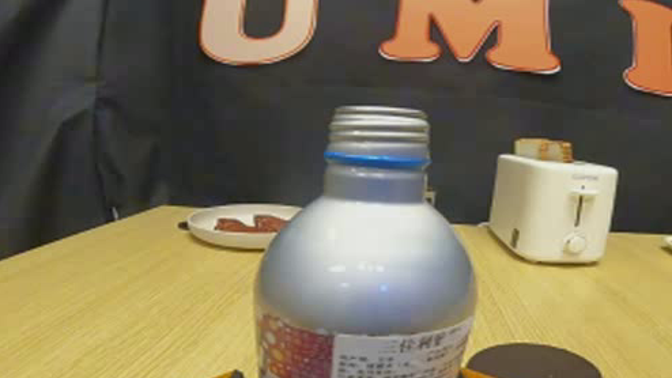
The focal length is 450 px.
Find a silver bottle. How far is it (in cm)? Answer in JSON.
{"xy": [362, 316], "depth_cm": 11.2}
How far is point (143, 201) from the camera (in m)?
0.998
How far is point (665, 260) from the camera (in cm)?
51.3
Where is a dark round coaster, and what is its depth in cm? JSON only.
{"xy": [535, 373], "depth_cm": 28.1}
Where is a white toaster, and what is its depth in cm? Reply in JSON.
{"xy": [552, 207], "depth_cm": 49.1}
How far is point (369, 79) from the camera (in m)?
0.825
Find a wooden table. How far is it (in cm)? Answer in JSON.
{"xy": [25, 356], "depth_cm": 26.3}
